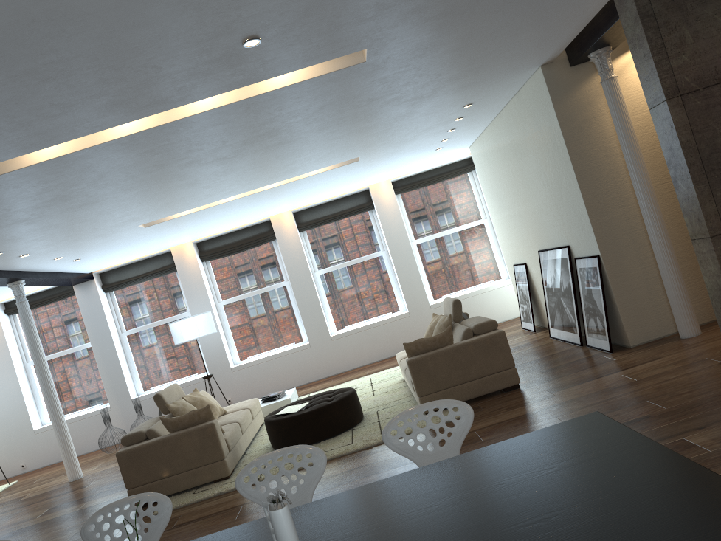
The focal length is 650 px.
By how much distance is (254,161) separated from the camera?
6.87 metres

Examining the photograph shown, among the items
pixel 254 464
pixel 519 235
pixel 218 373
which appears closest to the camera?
pixel 254 464

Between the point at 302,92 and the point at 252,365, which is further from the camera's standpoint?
the point at 252,365

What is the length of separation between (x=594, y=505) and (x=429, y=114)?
6023 mm

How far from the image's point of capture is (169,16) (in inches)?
127

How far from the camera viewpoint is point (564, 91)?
21.8ft

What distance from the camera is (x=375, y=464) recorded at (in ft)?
17.5

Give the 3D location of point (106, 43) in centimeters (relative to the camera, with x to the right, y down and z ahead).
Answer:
(-128, -115, 330)

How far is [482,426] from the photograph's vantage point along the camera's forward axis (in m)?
5.48

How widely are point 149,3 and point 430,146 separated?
669 cm

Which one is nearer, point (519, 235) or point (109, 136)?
point (109, 136)

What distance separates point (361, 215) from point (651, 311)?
6.26m

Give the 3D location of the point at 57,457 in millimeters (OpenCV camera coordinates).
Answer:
(-5325, 3278, 11451)

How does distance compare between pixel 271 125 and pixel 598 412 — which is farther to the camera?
pixel 271 125

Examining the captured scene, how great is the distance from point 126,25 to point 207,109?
1627 mm

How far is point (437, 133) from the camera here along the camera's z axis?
8561 mm

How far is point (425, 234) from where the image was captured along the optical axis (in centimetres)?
1199

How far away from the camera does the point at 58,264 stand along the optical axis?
9466 mm

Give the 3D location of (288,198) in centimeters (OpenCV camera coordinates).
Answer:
(-111, -111, 1001)

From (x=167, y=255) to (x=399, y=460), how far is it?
781 centimetres

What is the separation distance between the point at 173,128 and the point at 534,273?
5825mm

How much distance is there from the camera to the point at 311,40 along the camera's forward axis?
4.10m

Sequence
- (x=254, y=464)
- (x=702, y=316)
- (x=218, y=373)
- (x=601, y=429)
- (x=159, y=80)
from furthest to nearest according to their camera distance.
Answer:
(x=218, y=373)
(x=702, y=316)
(x=159, y=80)
(x=254, y=464)
(x=601, y=429)
